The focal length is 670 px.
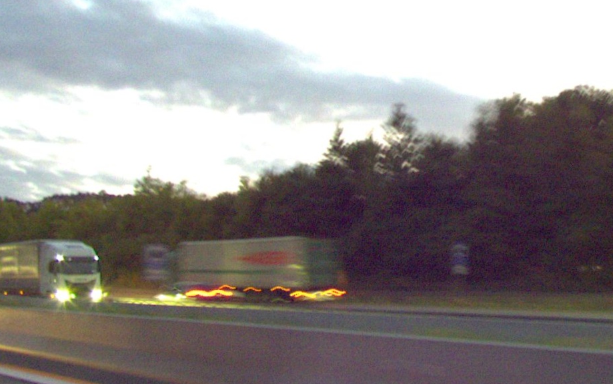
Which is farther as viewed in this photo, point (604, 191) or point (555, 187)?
point (555, 187)

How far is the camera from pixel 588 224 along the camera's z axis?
36.5m

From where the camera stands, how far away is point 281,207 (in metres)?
54.5

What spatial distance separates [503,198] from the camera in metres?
38.8

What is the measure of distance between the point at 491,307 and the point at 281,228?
2218 cm

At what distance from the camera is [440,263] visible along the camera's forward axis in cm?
4176

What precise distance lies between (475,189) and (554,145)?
5.44 m

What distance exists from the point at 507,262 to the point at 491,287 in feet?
6.25

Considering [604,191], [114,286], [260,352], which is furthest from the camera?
[114,286]

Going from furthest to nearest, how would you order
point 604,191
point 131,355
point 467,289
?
point 467,289 → point 604,191 → point 131,355

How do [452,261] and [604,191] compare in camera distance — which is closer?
[604,191]

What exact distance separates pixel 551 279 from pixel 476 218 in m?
6.91

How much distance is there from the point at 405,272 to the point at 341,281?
7.83 metres

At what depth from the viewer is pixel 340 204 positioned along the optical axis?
5947 cm

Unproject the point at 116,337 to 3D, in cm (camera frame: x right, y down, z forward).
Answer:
(-294, 222, 1072)

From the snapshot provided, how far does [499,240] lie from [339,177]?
65.2 feet

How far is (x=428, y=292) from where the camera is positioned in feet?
136

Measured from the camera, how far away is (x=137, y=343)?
10.1 m

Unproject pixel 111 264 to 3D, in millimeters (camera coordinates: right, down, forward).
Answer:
(-20976, 7831, 75376)

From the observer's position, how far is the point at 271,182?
60.6 m

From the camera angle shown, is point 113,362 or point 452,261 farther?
point 452,261

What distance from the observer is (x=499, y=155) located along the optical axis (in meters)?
40.5

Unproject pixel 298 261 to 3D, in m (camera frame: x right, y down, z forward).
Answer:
(-0.40, 3.91, 38.54)
